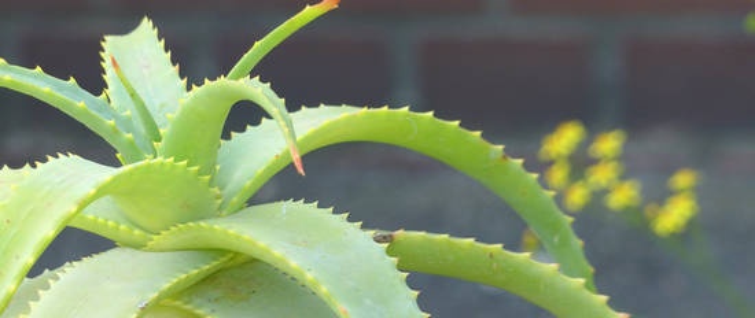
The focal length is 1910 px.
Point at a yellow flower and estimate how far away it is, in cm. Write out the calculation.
Pixel: (562, 141)
Edges: (540, 158), (582, 125)
Apparent size = sqrt((582 - 540)**2 + (158 - 125)**2) = 53 px
True size ~ 4.8 cm
Depth = focal length * true size / apparent size = 1910 * 4.8 / 53 = 173.0 cm
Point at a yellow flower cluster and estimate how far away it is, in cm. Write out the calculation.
Pixel: (612, 178)
Edges: (541, 145), (693, 215)
Apparent size = sqrt((693 - 541)**2 + (215 - 145)**2) = 167 px
True size ~ 14.8 cm
Depth = focal length * true size / apparent size = 1910 * 14.8 / 167 = 169.3 cm
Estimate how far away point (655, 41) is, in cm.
230.1
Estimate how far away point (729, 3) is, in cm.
228.3
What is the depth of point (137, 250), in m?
1.024
